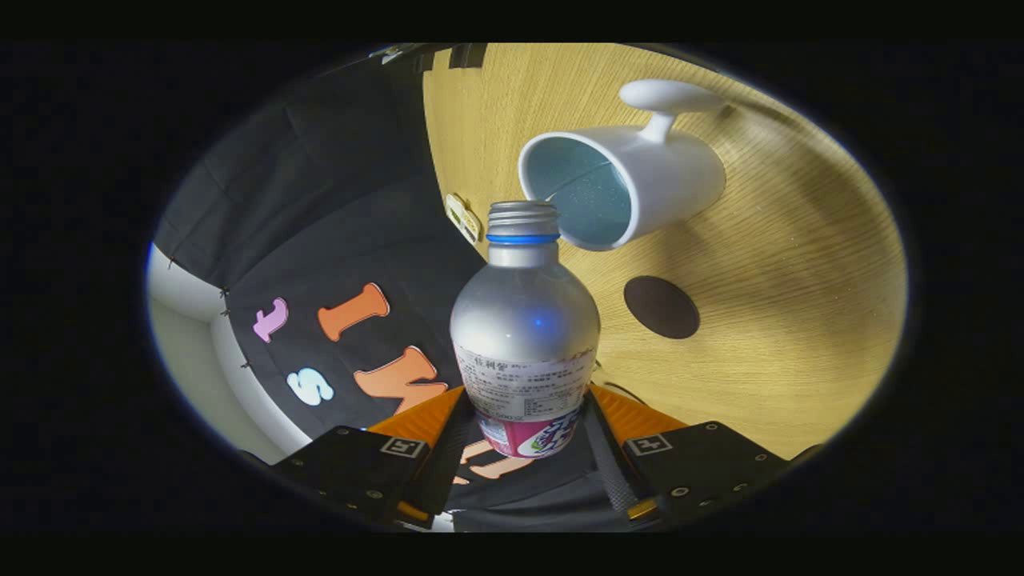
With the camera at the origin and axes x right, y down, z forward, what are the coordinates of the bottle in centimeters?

(0.2, 0.6, 8.9)

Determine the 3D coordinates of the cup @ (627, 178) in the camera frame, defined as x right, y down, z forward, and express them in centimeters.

(3.6, -4.5, 7.2)

